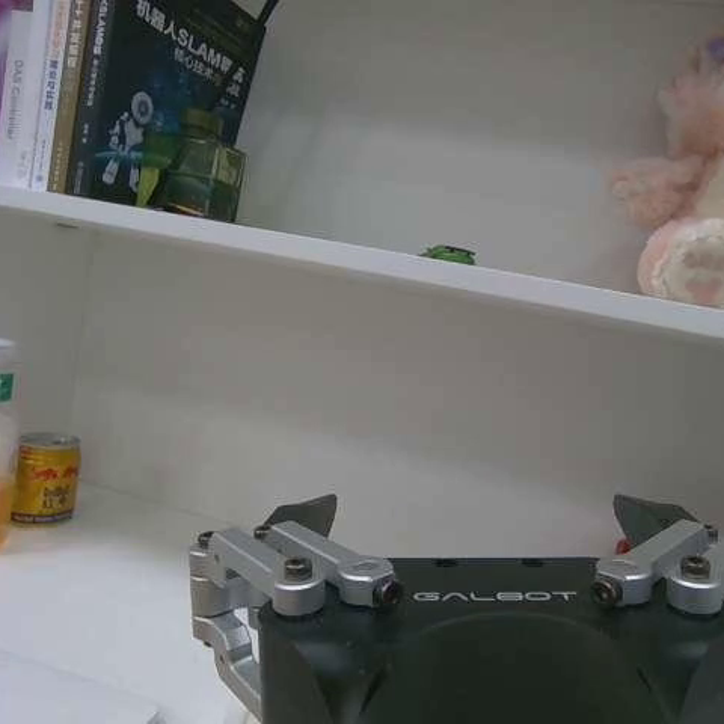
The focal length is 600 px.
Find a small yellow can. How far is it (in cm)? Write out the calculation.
Position in the image: (49, 459)
Edges: (42, 522), (51, 433)
Apparent size = sqrt((51 - 42)^2 + (522 - 433)^2) = 89 px
True size ≈ 9.5 cm
Distance = focal length * true size / apparent size = 600 * 9.5 / 89 = 64.0 cm
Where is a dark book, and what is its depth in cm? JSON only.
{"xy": [160, 56], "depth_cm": 59.0}
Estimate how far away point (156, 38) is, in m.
0.582
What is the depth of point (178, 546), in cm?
65.9
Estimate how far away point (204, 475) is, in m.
0.749
